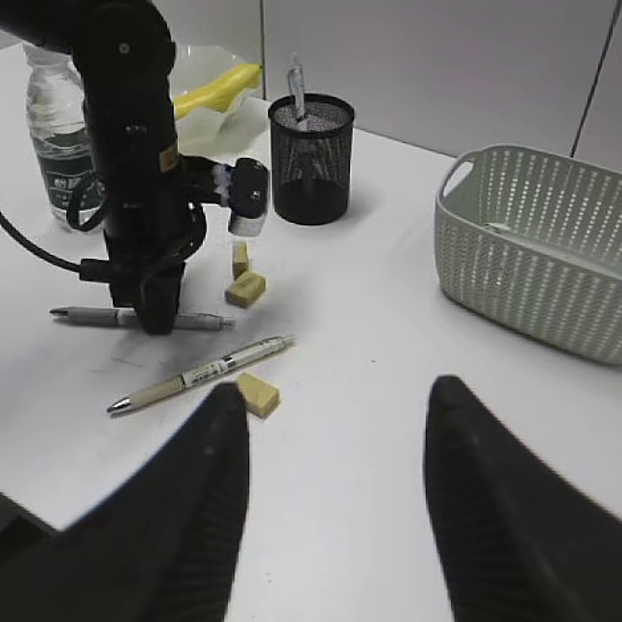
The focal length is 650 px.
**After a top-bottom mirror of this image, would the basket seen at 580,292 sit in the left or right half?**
Right

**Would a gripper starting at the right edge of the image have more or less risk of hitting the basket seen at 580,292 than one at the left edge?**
More

